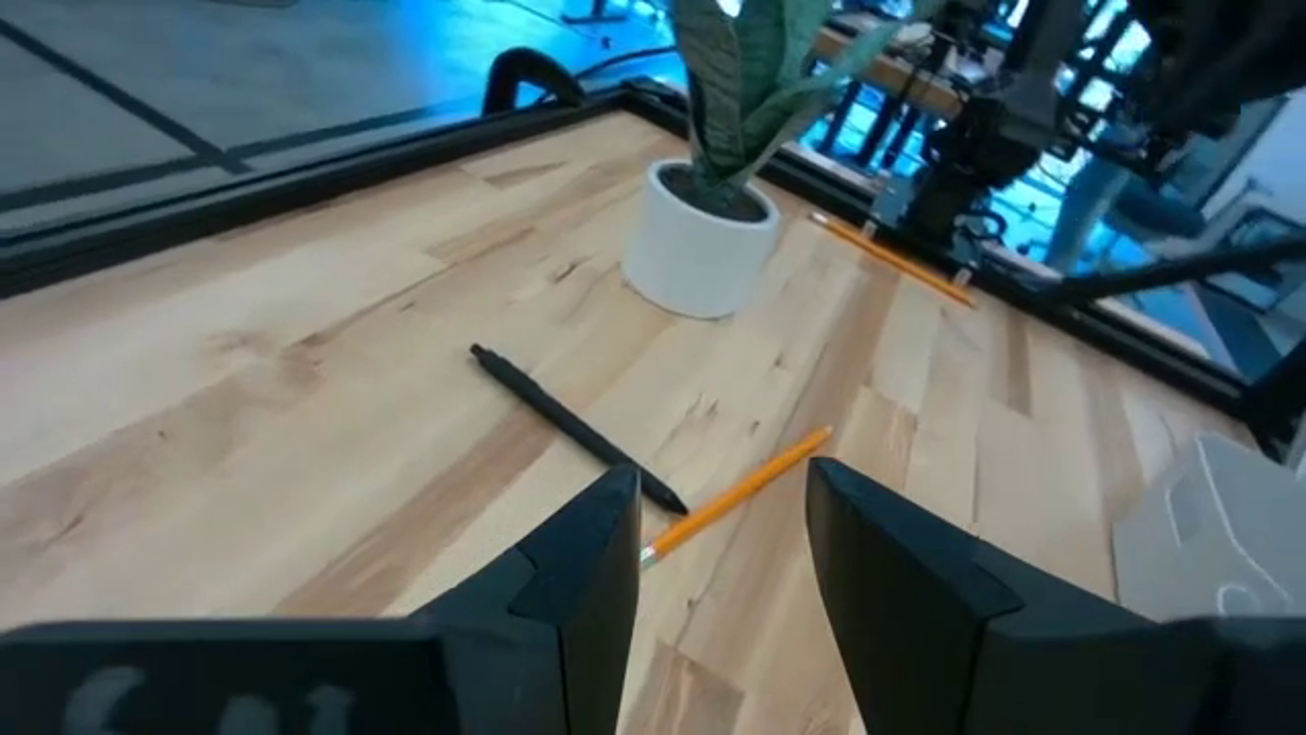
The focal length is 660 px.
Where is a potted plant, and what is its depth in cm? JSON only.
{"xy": [709, 227], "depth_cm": 42.1}
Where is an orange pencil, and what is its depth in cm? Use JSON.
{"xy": [705, 517], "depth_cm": 32.3}
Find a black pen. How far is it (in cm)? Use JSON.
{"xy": [505, 374], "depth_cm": 35.2}
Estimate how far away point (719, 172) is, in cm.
42.8
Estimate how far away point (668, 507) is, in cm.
32.2
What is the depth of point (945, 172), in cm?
66.0
